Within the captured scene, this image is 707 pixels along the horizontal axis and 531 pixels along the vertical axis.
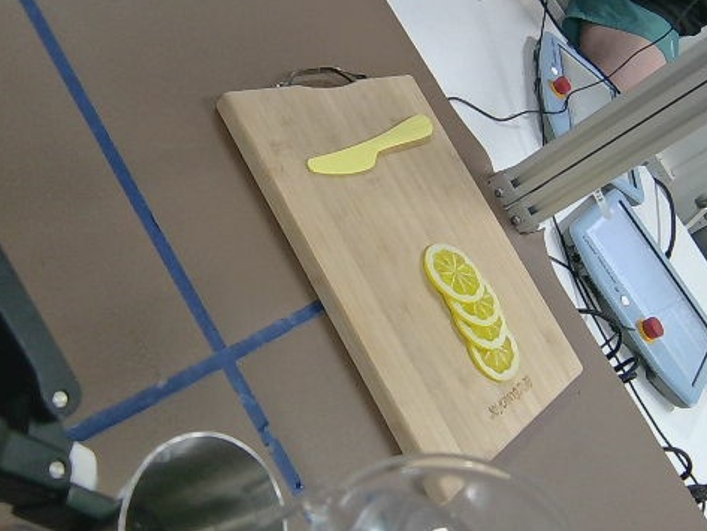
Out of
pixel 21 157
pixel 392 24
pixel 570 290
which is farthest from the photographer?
pixel 570 290

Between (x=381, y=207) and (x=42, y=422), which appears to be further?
(x=381, y=207)

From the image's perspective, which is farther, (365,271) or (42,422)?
(365,271)

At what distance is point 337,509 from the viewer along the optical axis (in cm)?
23.3

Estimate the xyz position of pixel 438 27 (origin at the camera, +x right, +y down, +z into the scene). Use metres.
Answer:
(0.128, -0.357, 1.025)

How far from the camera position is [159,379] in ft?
1.31

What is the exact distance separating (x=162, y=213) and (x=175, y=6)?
191 millimetres

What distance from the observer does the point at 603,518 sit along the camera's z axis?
59.1cm

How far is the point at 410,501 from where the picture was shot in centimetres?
24.5

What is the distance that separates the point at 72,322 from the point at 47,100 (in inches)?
5.80

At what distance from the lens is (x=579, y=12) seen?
4.859 feet

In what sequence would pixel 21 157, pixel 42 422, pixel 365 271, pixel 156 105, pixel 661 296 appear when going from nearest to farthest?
pixel 42 422 → pixel 21 157 → pixel 156 105 → pixel 365 271 → pixel 661 296

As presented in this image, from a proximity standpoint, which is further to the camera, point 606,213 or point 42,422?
point 606,213

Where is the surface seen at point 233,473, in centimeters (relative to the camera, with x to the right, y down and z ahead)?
(-4.2, 7.2, 24.5)

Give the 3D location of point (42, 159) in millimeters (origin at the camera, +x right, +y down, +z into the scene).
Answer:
(-184, -63, 415)

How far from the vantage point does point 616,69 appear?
135.0 cm

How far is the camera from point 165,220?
448 mm

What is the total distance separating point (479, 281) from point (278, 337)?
7.74 inches

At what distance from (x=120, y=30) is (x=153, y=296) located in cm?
20.6

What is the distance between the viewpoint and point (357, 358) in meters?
0.49

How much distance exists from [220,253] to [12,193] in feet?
0.42

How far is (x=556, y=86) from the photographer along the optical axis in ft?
3.61

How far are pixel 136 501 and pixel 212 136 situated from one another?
0.31 metres
